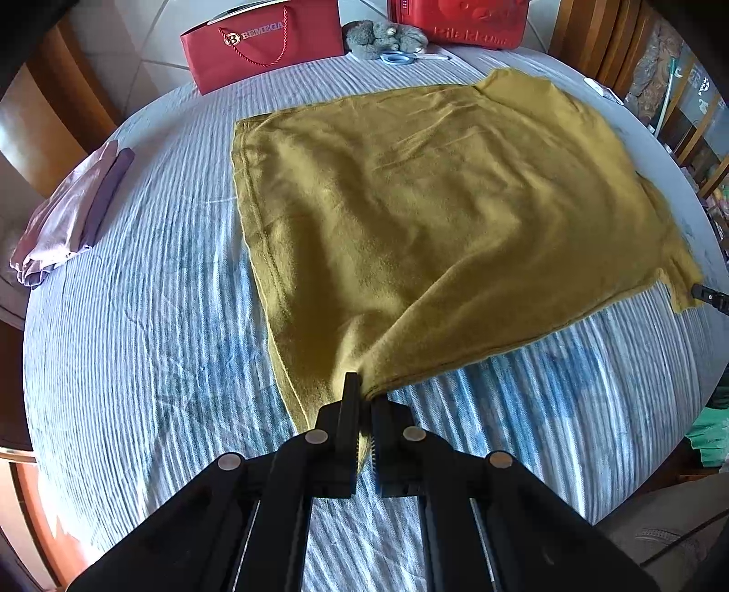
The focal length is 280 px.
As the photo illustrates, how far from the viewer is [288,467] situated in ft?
0.212

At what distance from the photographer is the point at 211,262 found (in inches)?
8.91

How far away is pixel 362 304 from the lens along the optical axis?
18.9 cm

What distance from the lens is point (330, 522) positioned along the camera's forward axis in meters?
0.153

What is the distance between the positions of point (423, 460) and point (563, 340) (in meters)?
0.186

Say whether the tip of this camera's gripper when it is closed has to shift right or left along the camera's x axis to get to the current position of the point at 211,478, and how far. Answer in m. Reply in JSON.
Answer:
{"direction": "left", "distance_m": 0.040}

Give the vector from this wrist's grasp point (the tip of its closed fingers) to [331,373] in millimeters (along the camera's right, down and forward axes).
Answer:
(-19, 6, 43)

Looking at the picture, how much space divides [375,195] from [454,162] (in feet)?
0.288

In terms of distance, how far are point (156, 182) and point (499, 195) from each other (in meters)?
0.416

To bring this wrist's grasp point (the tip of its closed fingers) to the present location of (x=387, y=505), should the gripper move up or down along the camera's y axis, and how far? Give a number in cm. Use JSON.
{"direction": "down", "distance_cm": 9.8}

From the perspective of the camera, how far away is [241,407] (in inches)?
7.24

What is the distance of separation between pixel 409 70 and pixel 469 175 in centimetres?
28.8

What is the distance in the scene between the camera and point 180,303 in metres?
0.216

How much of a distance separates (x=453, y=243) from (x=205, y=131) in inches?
15.13

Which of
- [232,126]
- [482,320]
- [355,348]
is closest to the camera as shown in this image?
[482,320]

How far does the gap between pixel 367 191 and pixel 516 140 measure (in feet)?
0.634

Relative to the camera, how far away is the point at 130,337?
0.685 feet

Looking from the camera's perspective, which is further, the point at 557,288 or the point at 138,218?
the point at 138,218

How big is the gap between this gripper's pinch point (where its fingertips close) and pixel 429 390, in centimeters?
7.0

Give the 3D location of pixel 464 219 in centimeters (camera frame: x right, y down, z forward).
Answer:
(8.2, -7.1, 20.4)

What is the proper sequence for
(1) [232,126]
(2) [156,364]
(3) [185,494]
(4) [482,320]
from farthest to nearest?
(1) [232,126], (2) [156,364], (4) [482,320], (3) [185,494]

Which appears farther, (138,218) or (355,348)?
(138,218)

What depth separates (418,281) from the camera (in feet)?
0.619

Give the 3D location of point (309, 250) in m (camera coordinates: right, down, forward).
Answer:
(-0.039, -0.044, 0.204)

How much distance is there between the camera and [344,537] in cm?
14.9

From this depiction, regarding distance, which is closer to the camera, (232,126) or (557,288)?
(557,288)

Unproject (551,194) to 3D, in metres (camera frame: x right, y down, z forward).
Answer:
(0.177, -0.106, 0.200)
